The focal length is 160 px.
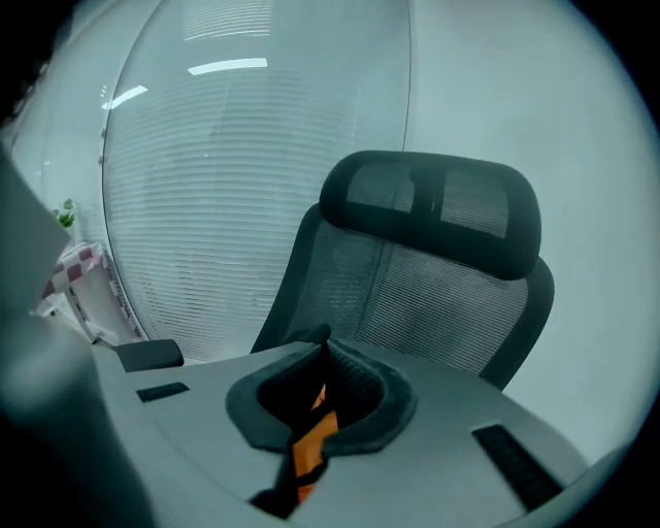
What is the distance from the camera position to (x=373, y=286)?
0.285m

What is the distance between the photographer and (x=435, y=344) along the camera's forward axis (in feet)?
0.643

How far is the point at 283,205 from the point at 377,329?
0.401m

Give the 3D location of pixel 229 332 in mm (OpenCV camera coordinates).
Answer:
(-392, 286, 526)

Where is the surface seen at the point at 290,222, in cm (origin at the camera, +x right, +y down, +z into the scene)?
(-11.4, -11.6, 45.3)

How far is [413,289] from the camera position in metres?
0.242

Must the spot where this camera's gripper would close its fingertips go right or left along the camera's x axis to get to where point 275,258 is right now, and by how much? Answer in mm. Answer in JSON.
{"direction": "left", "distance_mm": 160}

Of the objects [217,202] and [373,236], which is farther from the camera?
[217,202]

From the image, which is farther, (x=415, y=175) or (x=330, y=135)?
(x=330, y=135)

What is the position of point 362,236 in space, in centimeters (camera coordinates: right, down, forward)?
(7.2, -5.1, 32.1)

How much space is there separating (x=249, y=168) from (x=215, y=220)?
18.3 cm

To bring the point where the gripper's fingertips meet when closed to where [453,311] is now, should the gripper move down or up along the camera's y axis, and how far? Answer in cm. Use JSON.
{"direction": "down", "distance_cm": 2.6}

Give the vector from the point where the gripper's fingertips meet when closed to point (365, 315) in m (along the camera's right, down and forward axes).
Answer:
(0.077, 0.049, 0.173)

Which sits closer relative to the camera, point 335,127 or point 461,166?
point 461,166

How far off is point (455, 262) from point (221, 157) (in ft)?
1.979

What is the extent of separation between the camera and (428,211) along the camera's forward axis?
23.1 cm

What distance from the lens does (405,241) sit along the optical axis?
265 millimetres

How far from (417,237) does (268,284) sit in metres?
0.450

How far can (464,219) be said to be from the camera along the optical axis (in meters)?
0.191

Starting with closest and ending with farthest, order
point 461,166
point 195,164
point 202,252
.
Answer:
point 461,166 < point 195,164 < point 202,252

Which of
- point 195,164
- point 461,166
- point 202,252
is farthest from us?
point 202,252

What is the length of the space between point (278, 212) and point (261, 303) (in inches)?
12.48

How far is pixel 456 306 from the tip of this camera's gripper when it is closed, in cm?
22.3

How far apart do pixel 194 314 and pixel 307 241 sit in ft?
1.742

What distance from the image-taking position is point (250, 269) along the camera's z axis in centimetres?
47.3

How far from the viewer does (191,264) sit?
0.420 meters

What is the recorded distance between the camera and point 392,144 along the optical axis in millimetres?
415
